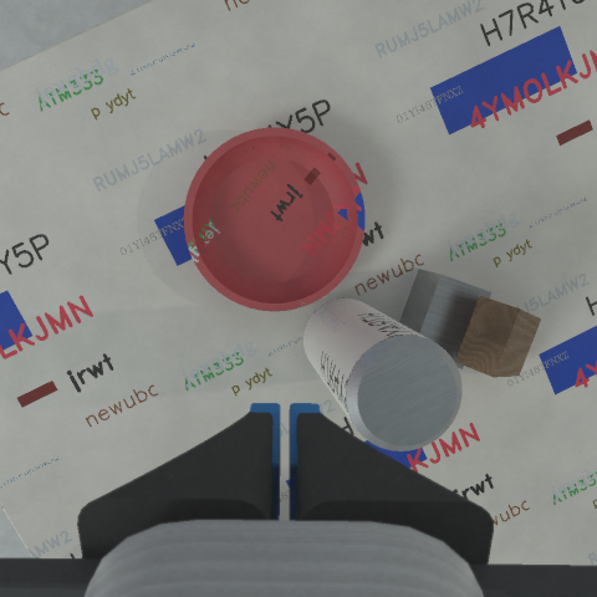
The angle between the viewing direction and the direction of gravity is 11 deg.
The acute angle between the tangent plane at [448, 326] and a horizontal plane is 0 deg.
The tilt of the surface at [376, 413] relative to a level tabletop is 0 deg.
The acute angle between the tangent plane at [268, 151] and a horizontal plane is 46 deg.
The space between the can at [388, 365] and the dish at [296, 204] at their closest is 0.3 inches.
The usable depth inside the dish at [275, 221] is 0.7 inches.
